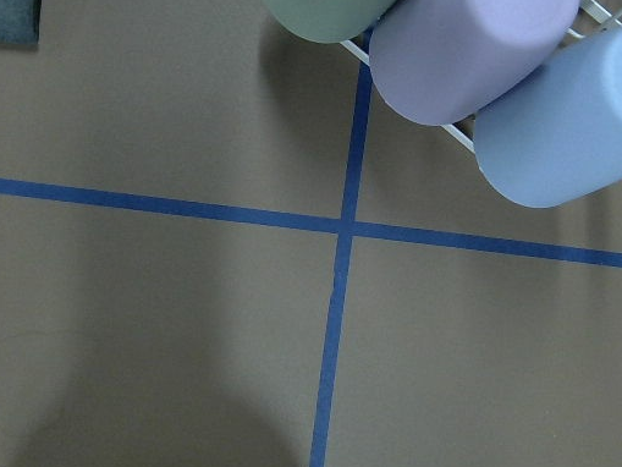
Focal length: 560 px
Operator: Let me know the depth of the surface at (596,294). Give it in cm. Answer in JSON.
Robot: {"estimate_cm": 38.7}
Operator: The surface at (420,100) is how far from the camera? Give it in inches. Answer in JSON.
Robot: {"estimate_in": 11.5}
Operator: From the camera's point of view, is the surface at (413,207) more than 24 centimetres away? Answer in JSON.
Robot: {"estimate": true}
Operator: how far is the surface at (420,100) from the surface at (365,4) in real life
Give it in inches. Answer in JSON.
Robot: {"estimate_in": 2.3}
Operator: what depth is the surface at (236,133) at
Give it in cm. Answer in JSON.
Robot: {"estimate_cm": 37.8}
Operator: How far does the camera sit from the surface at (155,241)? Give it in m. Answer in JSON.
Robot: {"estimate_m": 0.379}
